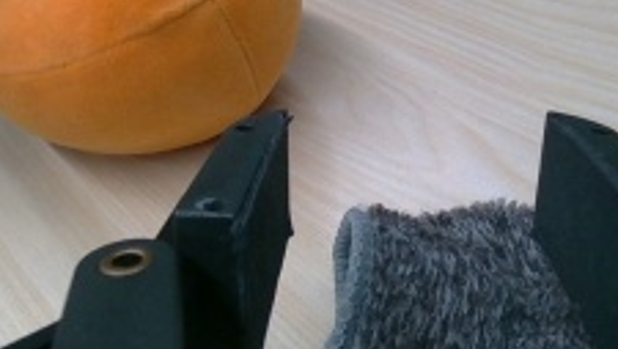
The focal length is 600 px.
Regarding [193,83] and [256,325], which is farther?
[193,83]

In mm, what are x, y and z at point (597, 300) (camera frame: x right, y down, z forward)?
(40, 17, 81)

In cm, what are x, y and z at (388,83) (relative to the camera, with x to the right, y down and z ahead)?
(3.5, -4.0, 25.8)

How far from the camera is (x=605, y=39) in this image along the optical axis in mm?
251

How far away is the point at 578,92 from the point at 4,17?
0.211 m

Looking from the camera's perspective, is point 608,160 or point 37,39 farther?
point 37,39

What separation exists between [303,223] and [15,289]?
0.338 ft

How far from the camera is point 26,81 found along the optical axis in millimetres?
199

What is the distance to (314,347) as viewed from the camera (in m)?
0.184

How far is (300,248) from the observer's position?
0.686ft

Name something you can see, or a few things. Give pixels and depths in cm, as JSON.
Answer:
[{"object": "plush", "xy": [116, 6], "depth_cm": 18.4}]

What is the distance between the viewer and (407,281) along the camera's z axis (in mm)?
143

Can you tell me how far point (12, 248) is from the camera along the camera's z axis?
0.771 ft

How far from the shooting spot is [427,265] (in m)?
0.146

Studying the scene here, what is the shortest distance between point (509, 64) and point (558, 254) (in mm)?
177

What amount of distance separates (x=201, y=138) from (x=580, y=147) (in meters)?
0.168

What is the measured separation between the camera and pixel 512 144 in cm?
22.2

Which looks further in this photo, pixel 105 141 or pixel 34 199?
pixel 34 199
